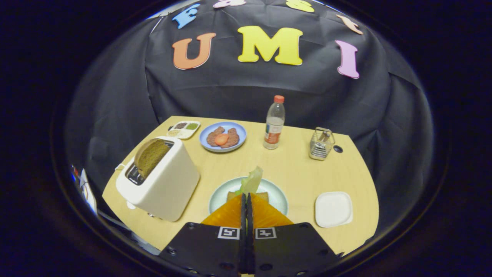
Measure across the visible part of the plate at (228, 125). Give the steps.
Physical size ≈ 20.6 cm
Opposite edges: (199, 136), (246, 136)
Size in pixels = 246 − 199 = 47 px
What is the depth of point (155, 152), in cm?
20.9
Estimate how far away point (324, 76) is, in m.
0.525
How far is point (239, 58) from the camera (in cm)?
54.9
